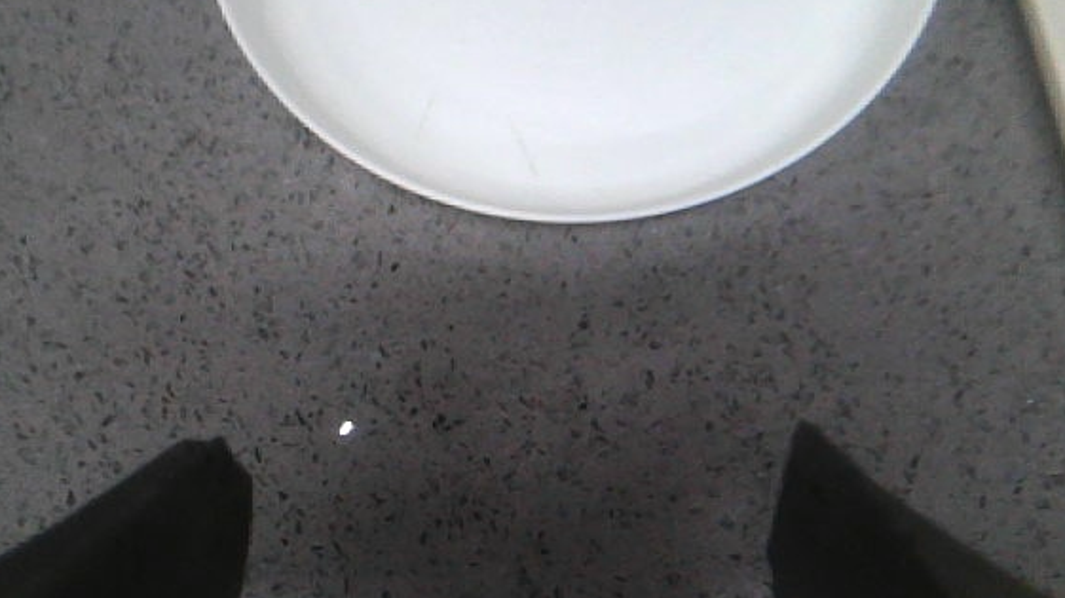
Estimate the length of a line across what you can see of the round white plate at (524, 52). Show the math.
Real size ≈ 15.3 cm
Opposite edges: (247, 54), (906, 54)
Size in the image = 906 − 247 = 659 px
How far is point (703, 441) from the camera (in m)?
0.213
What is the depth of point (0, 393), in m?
0.223
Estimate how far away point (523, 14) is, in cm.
24.4
